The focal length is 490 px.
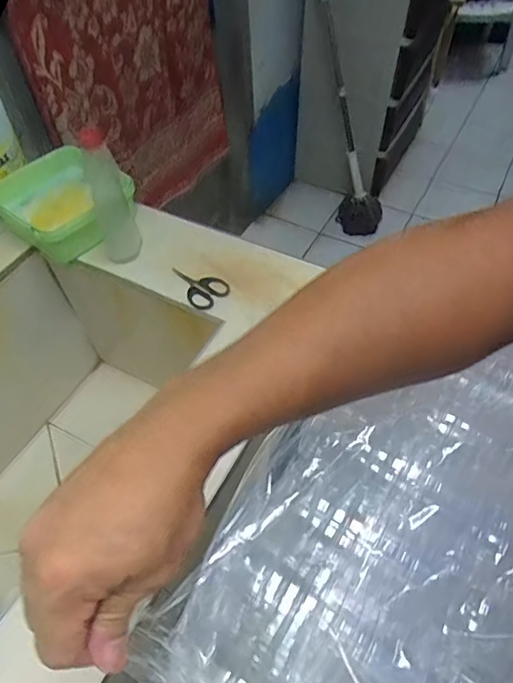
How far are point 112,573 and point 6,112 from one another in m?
0.876

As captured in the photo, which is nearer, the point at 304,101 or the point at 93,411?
the point at 93,411

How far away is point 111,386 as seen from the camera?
1.081 metres

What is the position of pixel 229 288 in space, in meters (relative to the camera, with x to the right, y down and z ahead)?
(-0.042, -0.083, 0.769)

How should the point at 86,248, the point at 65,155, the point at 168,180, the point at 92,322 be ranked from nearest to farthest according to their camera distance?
the point at 86,248, the point at 65,155, the point at 92,322, the point at 168,180

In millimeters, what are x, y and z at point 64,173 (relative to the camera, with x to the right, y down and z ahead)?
(-339, -296, 866)

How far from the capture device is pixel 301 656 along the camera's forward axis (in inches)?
13.07

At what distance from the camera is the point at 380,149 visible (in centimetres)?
182.9

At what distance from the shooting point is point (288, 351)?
0.863 ft

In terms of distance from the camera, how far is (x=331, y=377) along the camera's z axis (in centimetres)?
26.2

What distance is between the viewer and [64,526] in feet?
0.761

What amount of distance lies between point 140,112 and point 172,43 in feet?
0.657

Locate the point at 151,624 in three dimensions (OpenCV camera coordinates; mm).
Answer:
(-56, 151, 262)

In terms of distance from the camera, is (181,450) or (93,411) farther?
(93,411)

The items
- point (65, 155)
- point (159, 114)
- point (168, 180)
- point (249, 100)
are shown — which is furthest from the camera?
point (249, 100)

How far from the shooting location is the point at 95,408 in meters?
1.062

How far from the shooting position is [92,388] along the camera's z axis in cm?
106.6

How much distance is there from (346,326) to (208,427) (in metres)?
0.091

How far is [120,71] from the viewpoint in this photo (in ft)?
3.704

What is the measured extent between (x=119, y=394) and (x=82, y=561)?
891 mm

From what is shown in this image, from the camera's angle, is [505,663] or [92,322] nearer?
[505,663]

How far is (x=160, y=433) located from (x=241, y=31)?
153.5 cm

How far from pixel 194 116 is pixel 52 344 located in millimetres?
852
